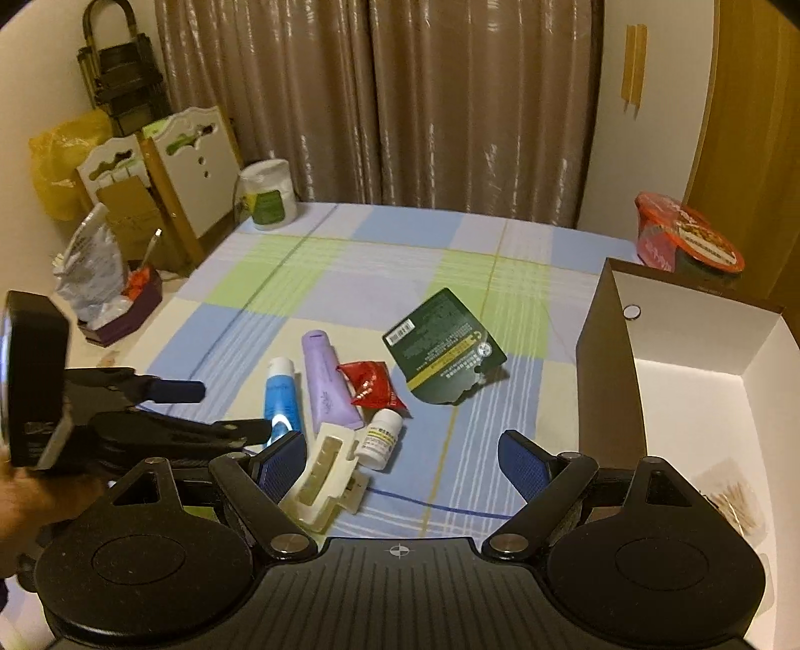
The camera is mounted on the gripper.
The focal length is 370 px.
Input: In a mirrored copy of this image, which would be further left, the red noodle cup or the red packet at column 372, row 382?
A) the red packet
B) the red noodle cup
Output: B) the red noodle cup
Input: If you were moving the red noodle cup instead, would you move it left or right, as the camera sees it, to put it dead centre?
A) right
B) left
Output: B) left
